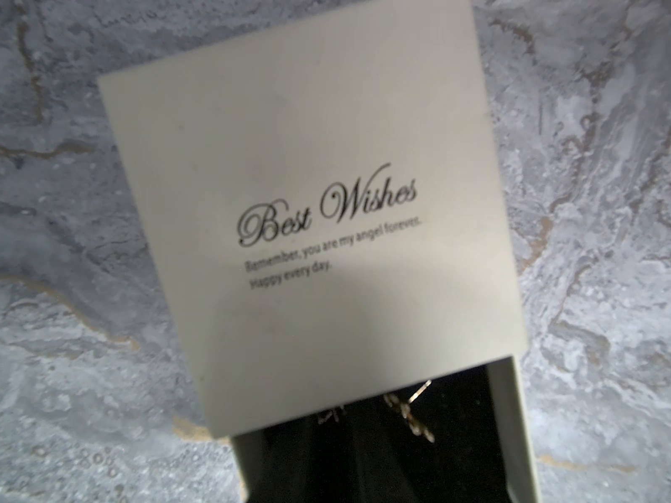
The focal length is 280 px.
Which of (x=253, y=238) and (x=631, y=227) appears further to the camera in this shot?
(x=631, y=227)

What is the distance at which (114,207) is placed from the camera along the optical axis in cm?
9.4

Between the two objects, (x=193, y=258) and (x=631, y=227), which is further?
(x=631, y=227)

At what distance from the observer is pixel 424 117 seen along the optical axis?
6.1 centimetres

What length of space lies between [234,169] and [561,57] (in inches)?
4.41

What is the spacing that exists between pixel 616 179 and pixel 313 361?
0.391ft

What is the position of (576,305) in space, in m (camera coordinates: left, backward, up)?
(-0.089, -0.105, -0.018)

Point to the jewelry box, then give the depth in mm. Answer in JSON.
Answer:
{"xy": [321, 196], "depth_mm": 61}

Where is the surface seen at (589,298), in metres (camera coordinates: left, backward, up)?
(-0.093, -0.105, -0.016)

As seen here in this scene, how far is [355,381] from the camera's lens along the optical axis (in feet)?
0.221

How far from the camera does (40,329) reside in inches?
3.93

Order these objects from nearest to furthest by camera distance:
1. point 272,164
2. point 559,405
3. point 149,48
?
1. point 272,164
2. point 149,48
3. point 559,405

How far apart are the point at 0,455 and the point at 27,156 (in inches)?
4.08

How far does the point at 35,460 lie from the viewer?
0.353 feet

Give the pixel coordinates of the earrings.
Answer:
[407,415]

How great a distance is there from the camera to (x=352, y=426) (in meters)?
0.074

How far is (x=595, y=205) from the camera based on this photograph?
0.100m

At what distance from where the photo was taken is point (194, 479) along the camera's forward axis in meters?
0.110

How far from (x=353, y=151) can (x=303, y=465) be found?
65 millimetres
